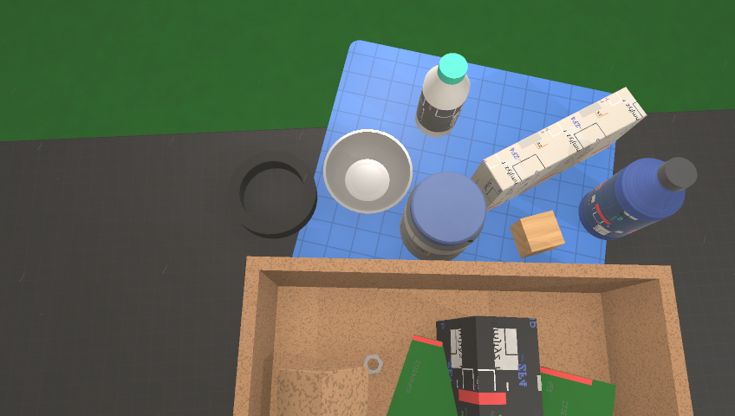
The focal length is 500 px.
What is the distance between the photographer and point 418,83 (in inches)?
25.82

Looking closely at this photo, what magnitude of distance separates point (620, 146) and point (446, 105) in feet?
0.827

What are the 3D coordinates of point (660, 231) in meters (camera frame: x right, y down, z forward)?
(0.357, 0.029, 0.608)

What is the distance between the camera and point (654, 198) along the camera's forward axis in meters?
0.490

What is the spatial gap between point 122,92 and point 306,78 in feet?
1.945

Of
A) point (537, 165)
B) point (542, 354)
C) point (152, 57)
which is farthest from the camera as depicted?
point (152, 57)

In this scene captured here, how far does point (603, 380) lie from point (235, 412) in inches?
15.62

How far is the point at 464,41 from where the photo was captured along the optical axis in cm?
169.9

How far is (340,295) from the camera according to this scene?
1.885ft

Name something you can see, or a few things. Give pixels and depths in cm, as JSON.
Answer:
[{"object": "bottle", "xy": [443, 95], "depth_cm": 54.5}, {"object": "bowl", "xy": [367, 171], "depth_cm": 61.6}, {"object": "jar", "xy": [442, 217], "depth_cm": 50.1}, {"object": "cube", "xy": [536, 234], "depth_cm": 56.2}]

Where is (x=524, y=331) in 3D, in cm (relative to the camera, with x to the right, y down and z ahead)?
(15.0, 11.8, 47.7)

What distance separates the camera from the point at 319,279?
20.32 inches

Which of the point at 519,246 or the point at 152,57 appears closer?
the point at 519,246

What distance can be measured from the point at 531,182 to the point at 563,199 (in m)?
0.074

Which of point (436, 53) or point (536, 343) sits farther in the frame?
point (436, 53)

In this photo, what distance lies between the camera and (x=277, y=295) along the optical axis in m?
0.573

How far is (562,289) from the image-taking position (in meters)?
0.553

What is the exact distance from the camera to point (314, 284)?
55.7 cm
